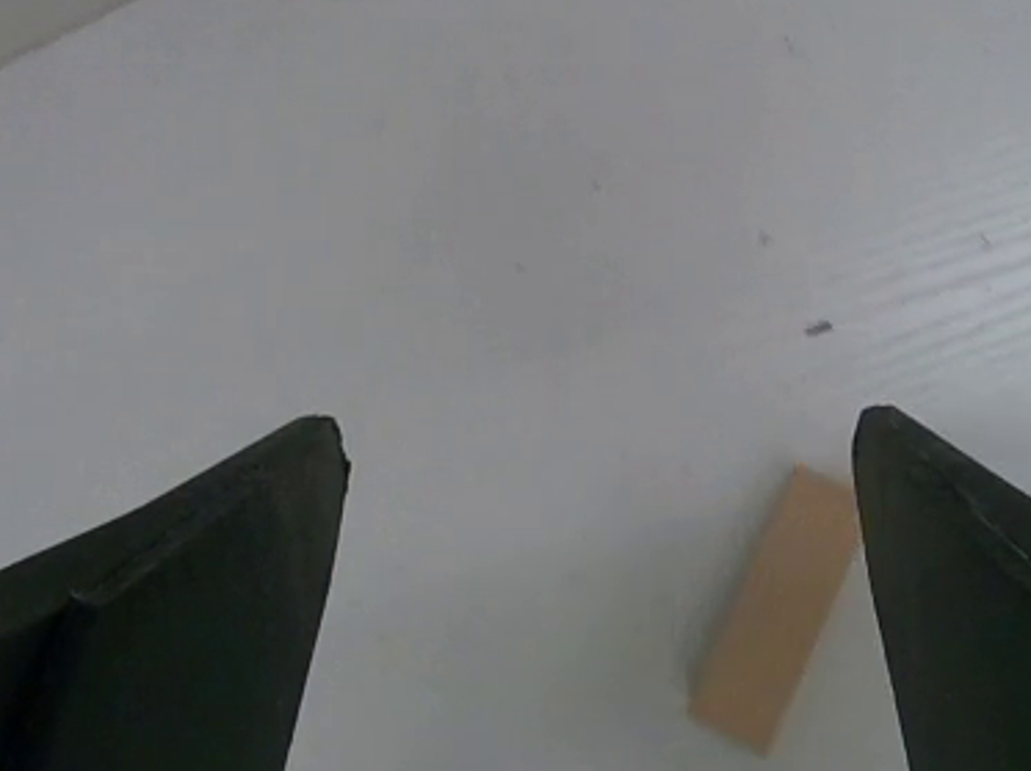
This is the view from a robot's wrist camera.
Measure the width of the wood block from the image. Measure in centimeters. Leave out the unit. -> 2.4
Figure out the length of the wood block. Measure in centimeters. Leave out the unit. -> 7.4
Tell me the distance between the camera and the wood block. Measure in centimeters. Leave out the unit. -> 29.5
